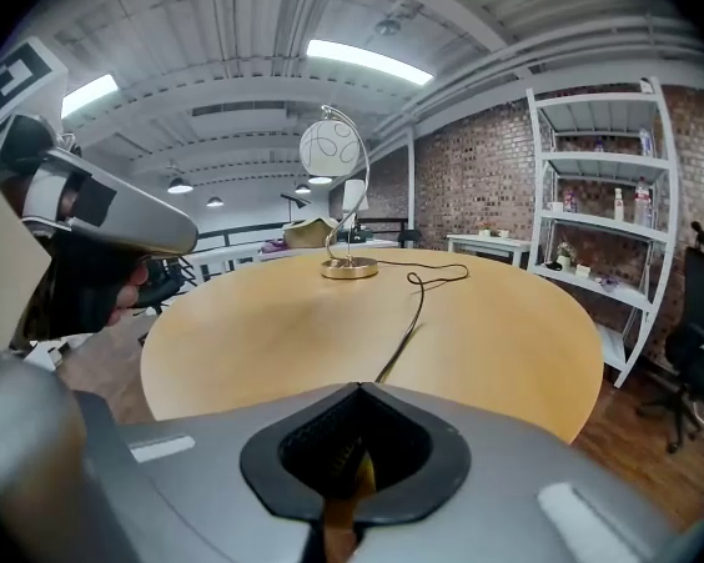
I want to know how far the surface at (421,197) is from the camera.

2.91 m

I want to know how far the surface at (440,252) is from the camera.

0.78 m

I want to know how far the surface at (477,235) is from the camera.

2.06 m

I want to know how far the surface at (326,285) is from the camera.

0.41 m

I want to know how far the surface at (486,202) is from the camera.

1.89 m

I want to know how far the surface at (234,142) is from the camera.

2.99 m

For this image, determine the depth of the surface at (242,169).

4.44 m

